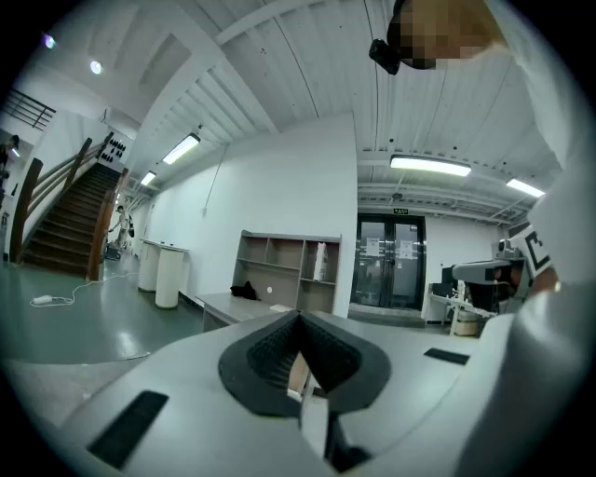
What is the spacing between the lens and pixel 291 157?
1418mm

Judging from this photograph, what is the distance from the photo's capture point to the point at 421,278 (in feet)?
8.796

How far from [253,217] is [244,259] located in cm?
47.6

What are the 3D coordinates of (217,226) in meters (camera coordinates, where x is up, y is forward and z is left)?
(0.166, 1.647, 1.011)

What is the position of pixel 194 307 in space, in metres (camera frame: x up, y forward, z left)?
(-0.937, 1.564, 1.409)

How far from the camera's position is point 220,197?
1760 mm

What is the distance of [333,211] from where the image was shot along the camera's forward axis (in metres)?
1.114

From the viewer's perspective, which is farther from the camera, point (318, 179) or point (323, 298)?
point (318, 179)

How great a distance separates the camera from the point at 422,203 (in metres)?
2.651

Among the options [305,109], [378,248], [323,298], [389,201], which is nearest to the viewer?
[323,298]

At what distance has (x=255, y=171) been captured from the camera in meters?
1.591

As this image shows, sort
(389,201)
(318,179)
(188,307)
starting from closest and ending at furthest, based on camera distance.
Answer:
(318,179)
(188,307)
(389,201)

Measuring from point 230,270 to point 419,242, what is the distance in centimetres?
405.7

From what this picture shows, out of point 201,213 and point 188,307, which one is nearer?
point 188,307

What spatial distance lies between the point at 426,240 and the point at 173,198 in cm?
615.3

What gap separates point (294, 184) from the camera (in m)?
1.321

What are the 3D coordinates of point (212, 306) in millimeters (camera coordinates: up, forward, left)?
(-446, 810, 564)

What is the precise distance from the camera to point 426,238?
276.0 centimetres

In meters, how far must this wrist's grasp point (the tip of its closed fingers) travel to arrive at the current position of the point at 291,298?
1.062

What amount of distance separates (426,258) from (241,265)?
12.884 feet

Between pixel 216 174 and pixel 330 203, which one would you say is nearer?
pixel 330 203

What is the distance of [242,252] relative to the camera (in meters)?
1.259

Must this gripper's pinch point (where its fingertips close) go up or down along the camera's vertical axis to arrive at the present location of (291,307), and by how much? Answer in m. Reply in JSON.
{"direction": "down", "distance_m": 0.491}

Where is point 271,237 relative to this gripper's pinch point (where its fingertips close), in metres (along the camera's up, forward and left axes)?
(0.075, 1.013, 0.214)

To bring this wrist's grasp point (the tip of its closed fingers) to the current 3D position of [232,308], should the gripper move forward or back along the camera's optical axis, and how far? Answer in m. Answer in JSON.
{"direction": "forward", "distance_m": 0.745}

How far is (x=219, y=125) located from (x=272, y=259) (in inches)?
88.39

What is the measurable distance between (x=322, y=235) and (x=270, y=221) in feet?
1.750
